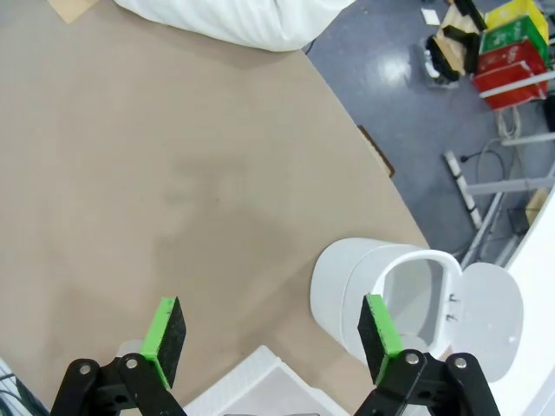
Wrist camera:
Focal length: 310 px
Where along the depth axis is the surface at (468, 259), counting from the camera (inches)? Just the number. 63.4
How far from the camera would you say the surface at (125, 22) is (inches)? Just the number. 12.4
Is the camera closer to the surface at (542, 159) than to the surface at (147, 86)? Reply YES or NO. NO
